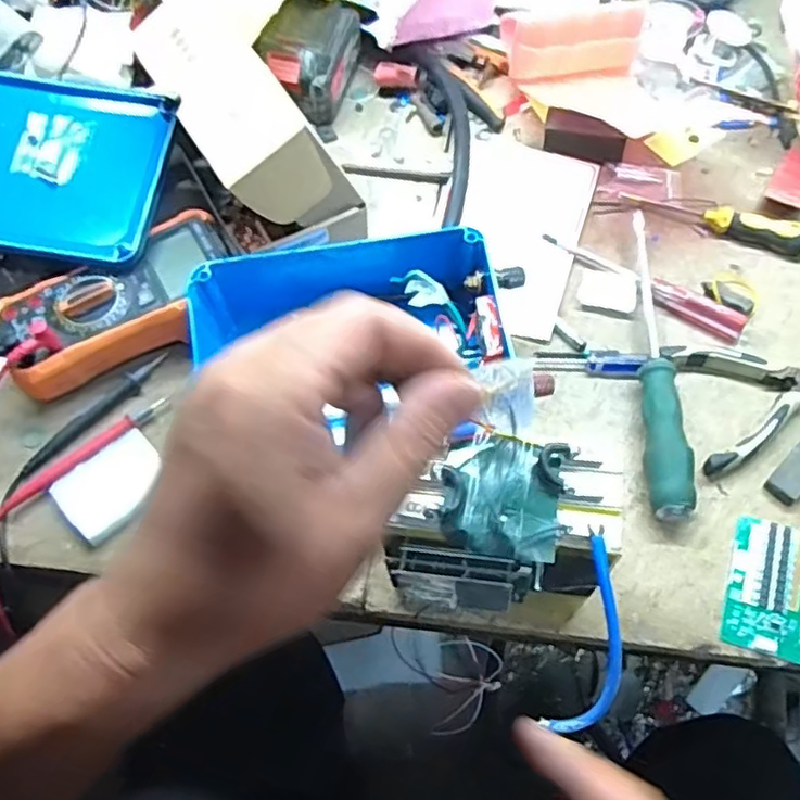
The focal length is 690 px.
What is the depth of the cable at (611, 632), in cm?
33.1
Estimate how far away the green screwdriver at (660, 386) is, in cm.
50.9
